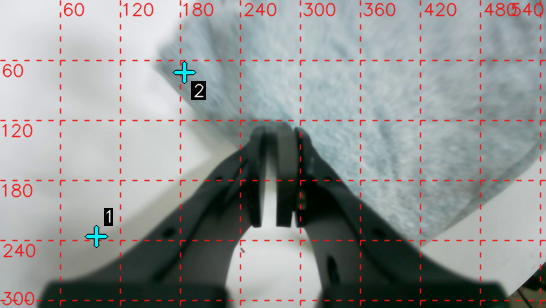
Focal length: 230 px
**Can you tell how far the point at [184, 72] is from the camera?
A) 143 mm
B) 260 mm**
A

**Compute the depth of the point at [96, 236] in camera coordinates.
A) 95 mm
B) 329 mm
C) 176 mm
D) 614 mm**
C

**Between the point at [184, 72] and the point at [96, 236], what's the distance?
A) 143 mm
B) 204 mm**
A

